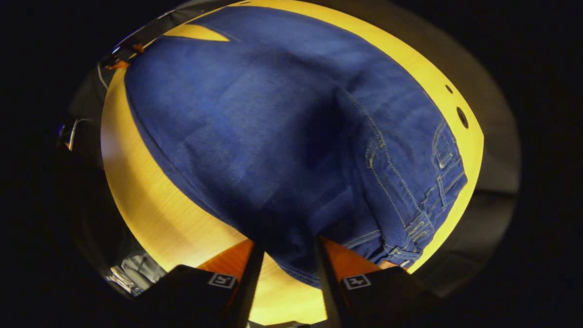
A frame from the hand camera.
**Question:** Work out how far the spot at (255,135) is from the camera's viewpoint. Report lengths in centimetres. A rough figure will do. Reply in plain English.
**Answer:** The camera depth at the spot at (255,135) is 12 cm.

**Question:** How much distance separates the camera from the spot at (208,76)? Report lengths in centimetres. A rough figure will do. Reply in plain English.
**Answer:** The camera sees the spot at (208,76) at a depth of 11 cm.

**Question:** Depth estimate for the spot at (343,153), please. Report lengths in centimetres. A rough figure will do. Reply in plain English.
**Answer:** Judging by eye, the spot at (343,153) is 14 cm from the camera.

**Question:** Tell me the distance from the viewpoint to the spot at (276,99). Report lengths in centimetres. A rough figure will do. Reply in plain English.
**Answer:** Seen from the camera, the spot at (276,99) lies at a depth of 12 cm.

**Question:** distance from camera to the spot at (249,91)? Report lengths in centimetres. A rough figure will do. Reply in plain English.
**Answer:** Along the camera's viewing axis, the spot at (249,91) is 12 cm out.

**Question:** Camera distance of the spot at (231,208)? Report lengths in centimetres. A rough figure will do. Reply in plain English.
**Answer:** Seen from the camera, the spot at (231,208) lies at a depth of 12 cm.

